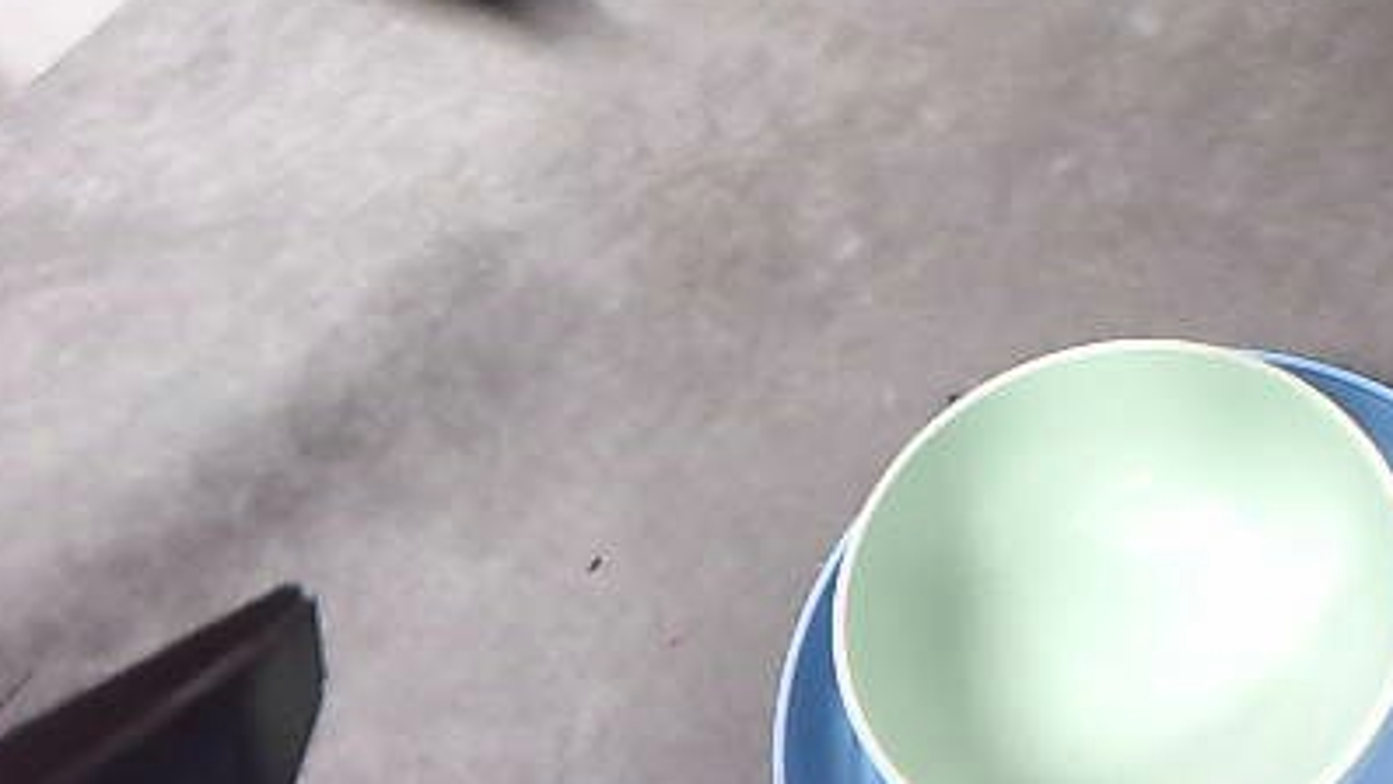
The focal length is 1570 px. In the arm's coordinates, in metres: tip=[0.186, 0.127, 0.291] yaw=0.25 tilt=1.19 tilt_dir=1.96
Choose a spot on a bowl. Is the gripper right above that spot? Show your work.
Bowl: at (1121, 600)
Going straight down, the gripper lands: below the picture
Error right in the picture: about -0.027 m
Error up in the picture: about 0.164 m
Picture right, in the arm's axes = (cos(yaw), sin(yaw)) = (cos(0.25), sin(0.25)) = (0.969, 0.247)
Picture up, in the arm's axes = (-sin(yaw), cos(yaw)) = (-0.247, 0.969)
Move = error right * picture right + error up * picture up = -0.027 * (0.969, 0.247) + 0.164 * (-0.247, 0.969) = (-0.067, 0.152) m
Target = tip + move = (0.186, 0.127) + (-0.067, 0.152) = (0.119, 0.279) m
Length of the move = sqrt((-0.067)^2 + 0.152^2) = 0.166 m
Lined up (within 0.02 m)? 0.166 >= 0.02, so no
